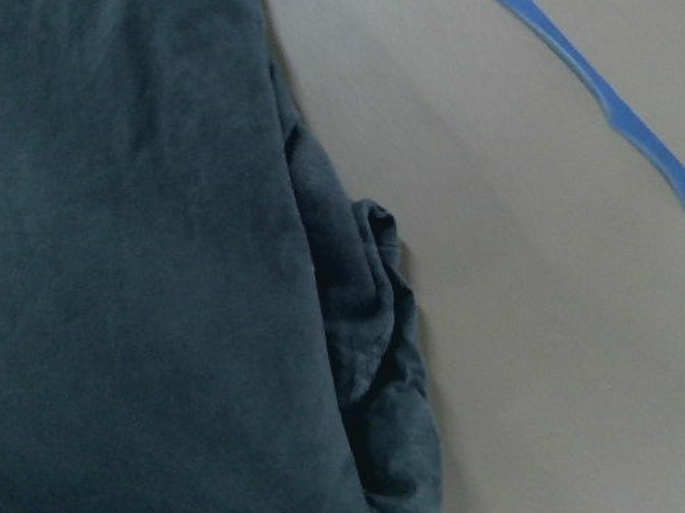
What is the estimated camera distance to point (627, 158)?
23.3cm

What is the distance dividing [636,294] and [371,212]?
0.10 m

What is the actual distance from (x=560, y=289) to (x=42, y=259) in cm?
19.0

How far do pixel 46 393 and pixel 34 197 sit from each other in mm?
73

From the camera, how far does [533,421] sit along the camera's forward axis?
23.5cm

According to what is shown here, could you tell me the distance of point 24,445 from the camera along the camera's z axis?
22.8cm

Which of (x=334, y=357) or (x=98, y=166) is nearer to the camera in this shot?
(x=334, y=357)

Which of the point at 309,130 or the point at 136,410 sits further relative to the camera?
the point at 309,130

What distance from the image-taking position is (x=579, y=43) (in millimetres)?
236

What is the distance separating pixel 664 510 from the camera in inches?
8.98

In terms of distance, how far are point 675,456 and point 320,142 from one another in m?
0.17

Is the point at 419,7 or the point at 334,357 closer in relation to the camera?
the point at 334,357

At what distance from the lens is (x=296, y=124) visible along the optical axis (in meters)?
0.24

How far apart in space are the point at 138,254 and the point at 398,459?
4.54 inches

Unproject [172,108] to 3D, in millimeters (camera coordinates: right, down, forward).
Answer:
(-64, -56, 238)

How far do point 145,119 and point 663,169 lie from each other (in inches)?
7.45

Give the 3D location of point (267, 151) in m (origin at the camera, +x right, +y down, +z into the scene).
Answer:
(-0.027, -0.038, 0.233)

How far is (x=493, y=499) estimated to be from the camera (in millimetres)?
237

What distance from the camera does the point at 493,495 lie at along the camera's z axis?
0.777 ft

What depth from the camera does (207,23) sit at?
0.24 metres

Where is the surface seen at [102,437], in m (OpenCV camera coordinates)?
(-0.084, 0.063, 0.225)
